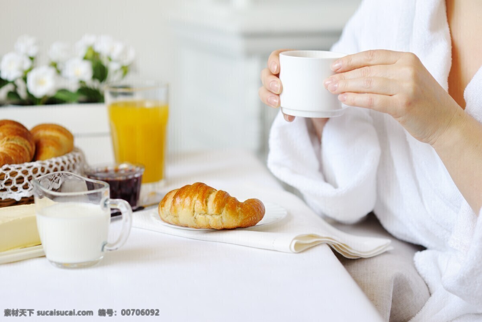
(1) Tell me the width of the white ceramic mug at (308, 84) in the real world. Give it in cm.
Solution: 8.0 centimetres
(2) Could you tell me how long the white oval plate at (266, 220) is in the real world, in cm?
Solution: 16.3 centimetres
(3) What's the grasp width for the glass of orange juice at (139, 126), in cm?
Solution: 8.3 centimetres
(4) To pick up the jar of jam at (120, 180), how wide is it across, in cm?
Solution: 7.3 centimetres
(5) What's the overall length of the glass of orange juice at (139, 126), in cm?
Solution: 15.4 centimetres
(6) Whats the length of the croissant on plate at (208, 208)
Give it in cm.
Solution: 11.9 centimetres
